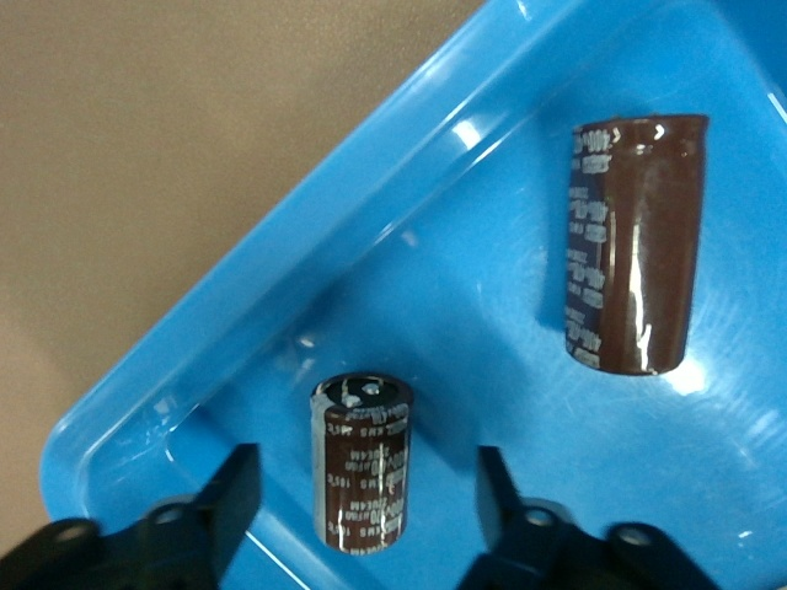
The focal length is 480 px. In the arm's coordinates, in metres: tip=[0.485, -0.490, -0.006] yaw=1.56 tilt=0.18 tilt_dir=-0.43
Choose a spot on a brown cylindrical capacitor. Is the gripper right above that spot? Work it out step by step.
Brown cylindrical capacitor: at (362, 461)
Going straight down, the gripper lands at: (367, 480)
Offset right in the picture ≈ 0.003 m
Offset up in the picture ≈ 0.027 m
Picture right, in the arm's axes = (cos(yaw), sin(yaw)) = (cos(1.56), sin(1.56)) = (0.011, 1.000)
Picture up, in the arm's axes = (-sin(yaw), cos(yaw)) = (-1.000, 0.011)
Move = offset right · picture right + offset up · picture up = 0.003 · (0.011, 1.000) + 0.027 · (-1.000, 0.011) = (-0.027, 0.003) m
Goal = tip + move = (0.485, -0.490) + (-0.027, 0.003) = (0.458, -0.487) m
Length of the move = √((-0.027)² + 0.003²) = 0.027 m
Lined up (within 0.02 m)? 0.027 ≥ 0.02, so no
